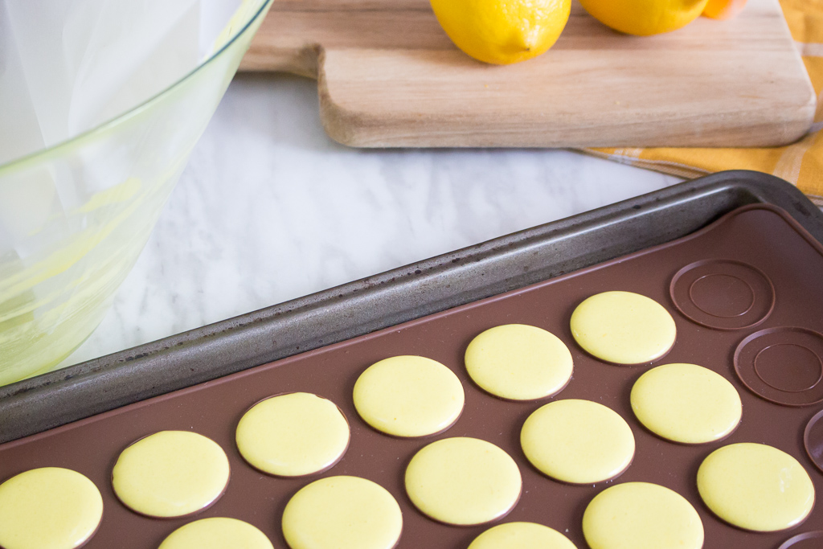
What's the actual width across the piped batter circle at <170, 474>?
4.0 cm

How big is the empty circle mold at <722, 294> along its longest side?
4.0 cm

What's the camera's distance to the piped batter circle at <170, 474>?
38.6 cm

